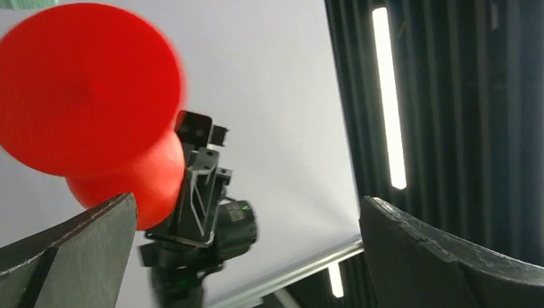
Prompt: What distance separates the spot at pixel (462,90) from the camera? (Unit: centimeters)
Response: about 200.4 cm

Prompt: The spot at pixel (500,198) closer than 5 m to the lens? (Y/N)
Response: Y

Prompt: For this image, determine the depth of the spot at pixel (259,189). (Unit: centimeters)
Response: about 88.8 cm

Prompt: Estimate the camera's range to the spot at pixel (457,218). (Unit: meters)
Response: about 2.320 m

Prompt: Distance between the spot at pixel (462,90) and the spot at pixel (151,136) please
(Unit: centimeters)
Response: about 211.9 cm

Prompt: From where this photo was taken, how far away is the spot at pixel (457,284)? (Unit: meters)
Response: about 0.079 m

